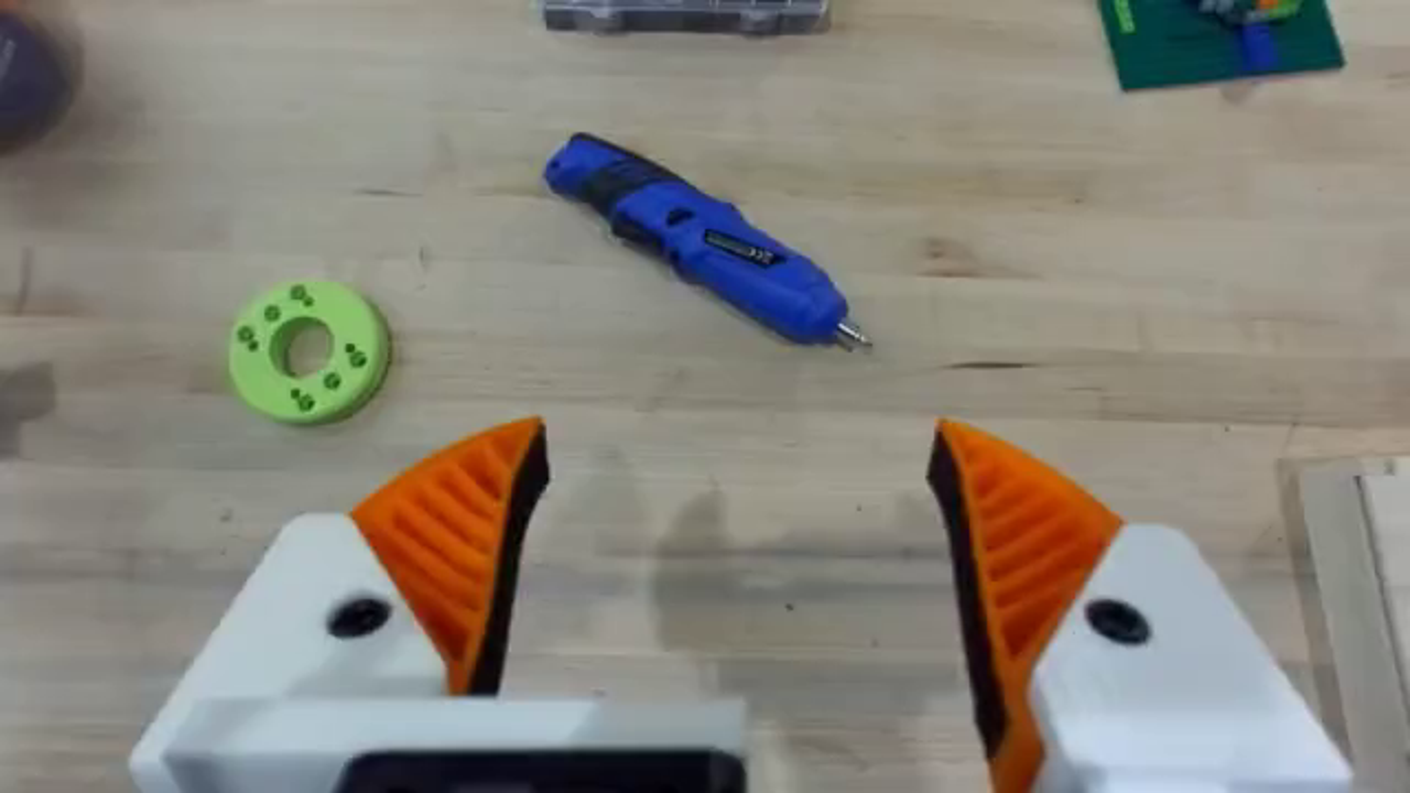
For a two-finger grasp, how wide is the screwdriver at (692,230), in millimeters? 52 mm
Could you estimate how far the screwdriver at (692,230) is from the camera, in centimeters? 48.0 cm
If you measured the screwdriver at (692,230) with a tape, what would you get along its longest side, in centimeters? 22.1 cm
